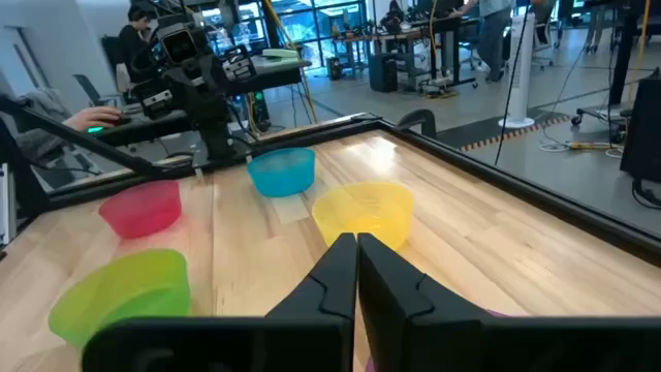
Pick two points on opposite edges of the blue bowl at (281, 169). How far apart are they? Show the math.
Physical span ≈ 10.0 cm
Edges: (253, 180), (314, 165)
Span in pixels = √((314 − 253)² + (180 − 165)²) = 63 px
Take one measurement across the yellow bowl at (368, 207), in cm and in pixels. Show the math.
Physical span ≈ 12.2 cm
Edges: (312, 211), (411, 217)
Span in pixels = √((411 − 312)² + (217 − 211)²) = 99 px
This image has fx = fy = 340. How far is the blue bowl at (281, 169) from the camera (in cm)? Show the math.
Depth = focal length × physical span / span in pixels = 340 × 10.0 / 63 = 54.0 cm
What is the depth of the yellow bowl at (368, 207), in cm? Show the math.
Depth = focal length × physical span / span in pixels = 340 × 12.2 / 99 = 41.9 cm
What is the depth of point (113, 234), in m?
0.518
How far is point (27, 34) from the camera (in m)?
4.005
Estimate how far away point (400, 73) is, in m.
4.844
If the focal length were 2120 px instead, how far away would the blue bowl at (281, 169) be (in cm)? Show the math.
Depth = focal length × physical span / span in pixels = 2120 × 10.0 / 63 = 336.5 cm
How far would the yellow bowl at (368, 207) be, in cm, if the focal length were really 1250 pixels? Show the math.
Depth = focal length × physical span / span in pixels = 1250 × 12.2 / 99 = 154.0 cm
